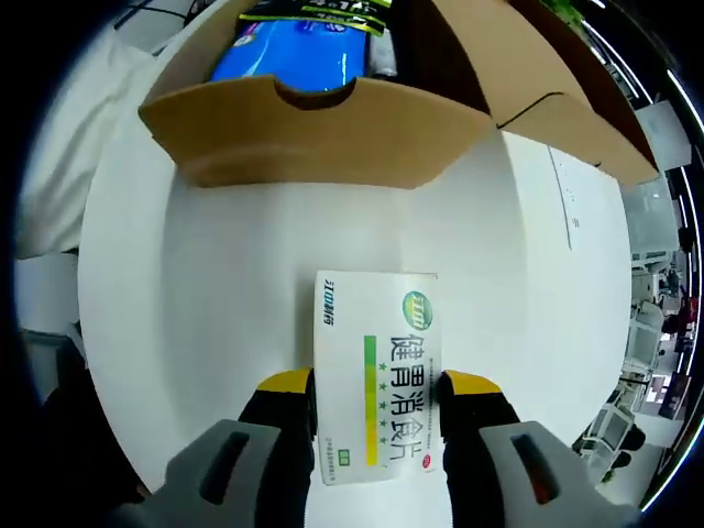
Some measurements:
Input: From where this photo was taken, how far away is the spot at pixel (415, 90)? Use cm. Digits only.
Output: 6.4
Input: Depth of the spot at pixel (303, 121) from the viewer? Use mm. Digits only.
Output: 77
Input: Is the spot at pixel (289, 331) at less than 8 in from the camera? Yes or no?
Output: Yes
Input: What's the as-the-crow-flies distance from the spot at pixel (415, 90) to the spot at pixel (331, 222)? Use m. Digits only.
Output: 0.099
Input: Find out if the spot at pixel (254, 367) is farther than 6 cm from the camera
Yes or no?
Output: Yes
